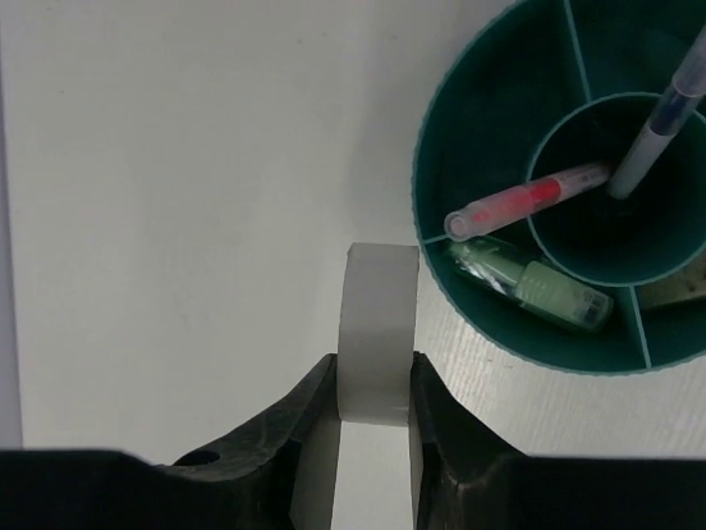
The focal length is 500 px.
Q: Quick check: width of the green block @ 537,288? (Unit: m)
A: roughly 0.021 metres
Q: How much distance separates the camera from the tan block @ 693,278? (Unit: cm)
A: roughly 21.1 centimetres
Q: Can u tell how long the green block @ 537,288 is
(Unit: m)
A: roughly 0.082 metres
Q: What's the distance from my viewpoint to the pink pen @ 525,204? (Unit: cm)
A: roughly 15.0 centimetres
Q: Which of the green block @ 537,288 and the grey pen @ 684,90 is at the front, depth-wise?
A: the grey pen
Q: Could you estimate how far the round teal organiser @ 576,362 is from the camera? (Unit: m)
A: roughly 0.209 metres
